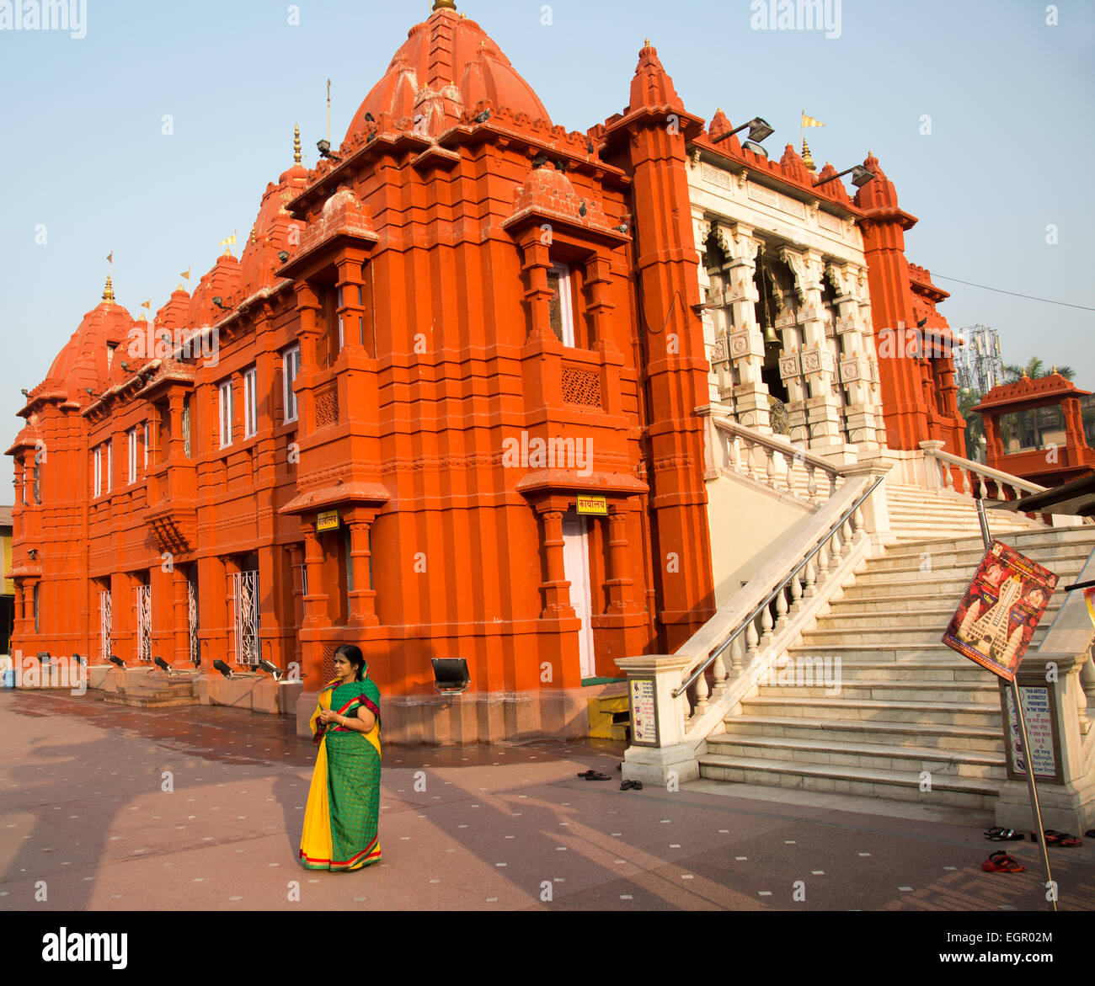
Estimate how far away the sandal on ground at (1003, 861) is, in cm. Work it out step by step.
Endpoints: (981, 867), (1026, 868)
Real size ≈ 28.5 cm
Apparent size = √((1026 − 981)² + (868 − 867)²) = 45 px
Focal length ≈ 860 px
Distance = focal length × real size / apparent size = 860 × 28.5 / 45 = 544.7 cm
